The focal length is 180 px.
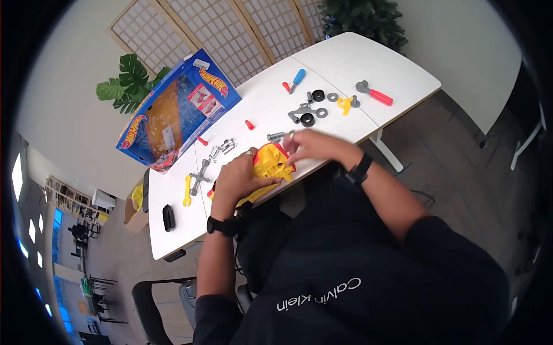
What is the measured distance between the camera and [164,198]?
661 millimetres

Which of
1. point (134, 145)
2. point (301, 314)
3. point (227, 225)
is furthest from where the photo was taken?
point (134, 145)

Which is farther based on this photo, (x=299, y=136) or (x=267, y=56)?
(x=267, y=56)

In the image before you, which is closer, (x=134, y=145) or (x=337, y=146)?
(x=337, y=146)

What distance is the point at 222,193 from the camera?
354 millimetres

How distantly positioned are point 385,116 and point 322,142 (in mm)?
285

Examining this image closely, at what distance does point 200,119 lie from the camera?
2.410 ft

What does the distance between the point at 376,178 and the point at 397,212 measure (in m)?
0.082

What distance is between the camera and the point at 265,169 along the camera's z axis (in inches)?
16.29

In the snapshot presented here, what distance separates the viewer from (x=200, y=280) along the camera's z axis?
0.304 metres

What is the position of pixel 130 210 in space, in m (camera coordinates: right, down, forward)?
(-1.762, 0.410, 1.475)

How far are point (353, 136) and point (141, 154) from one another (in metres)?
0.848

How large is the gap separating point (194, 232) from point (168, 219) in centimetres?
15.3

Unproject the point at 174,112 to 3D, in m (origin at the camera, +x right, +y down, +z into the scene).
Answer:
(-0.454, -0.268, 0.620)

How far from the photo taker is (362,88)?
0.481 metres

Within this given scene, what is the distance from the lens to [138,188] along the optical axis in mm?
1406

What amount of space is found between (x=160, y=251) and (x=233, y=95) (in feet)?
2.397

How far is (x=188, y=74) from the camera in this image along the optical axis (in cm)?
50.1

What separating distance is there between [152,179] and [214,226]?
2.379ft

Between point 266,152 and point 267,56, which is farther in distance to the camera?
point 267,56

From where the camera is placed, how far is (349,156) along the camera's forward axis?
0.338 meters

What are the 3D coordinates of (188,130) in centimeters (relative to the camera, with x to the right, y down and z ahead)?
(-43.6, -21.3, 72.7)

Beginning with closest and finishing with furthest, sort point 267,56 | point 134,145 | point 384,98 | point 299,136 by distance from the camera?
point 299,136
point 384,98
point 134,145
point 267,56
